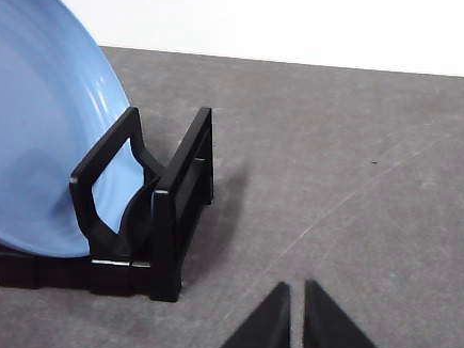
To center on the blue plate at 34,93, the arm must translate left.
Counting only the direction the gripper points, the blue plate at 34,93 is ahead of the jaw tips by 22 cm.
